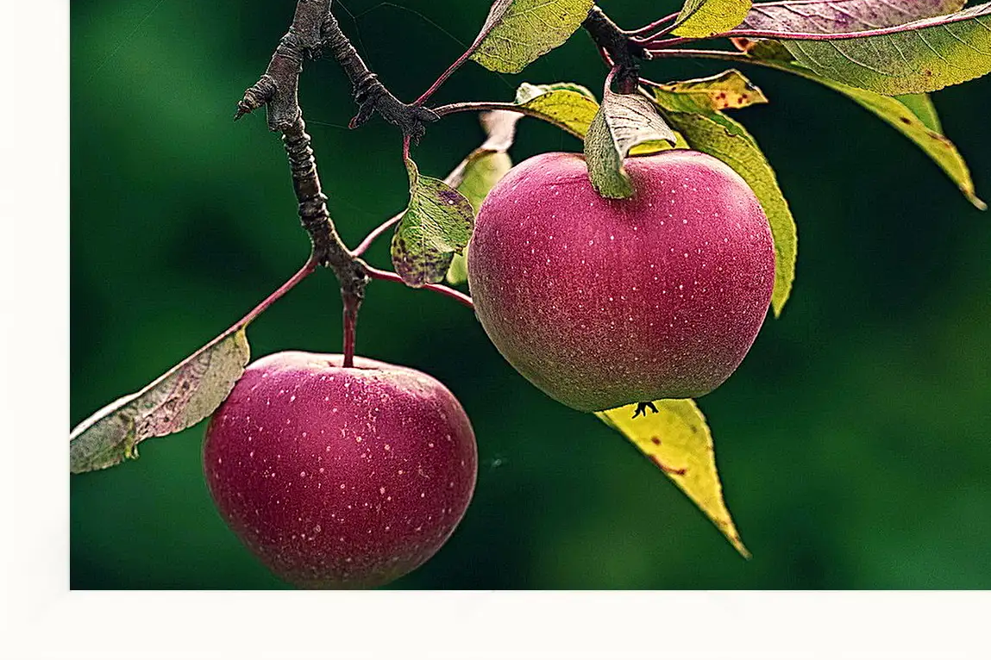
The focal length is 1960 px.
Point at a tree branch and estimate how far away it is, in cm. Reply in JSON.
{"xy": [291, 115], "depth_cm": 46.9}
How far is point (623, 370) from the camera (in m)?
0.45
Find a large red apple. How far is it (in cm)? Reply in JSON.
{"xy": [623, 278], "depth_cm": 44.4}
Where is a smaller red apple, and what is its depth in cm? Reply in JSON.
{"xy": [338, 469], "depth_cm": 50.2}
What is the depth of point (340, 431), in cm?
50.4
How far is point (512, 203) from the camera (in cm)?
45.6
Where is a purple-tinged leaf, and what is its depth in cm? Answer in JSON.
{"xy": [941, 40], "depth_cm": 46.5}
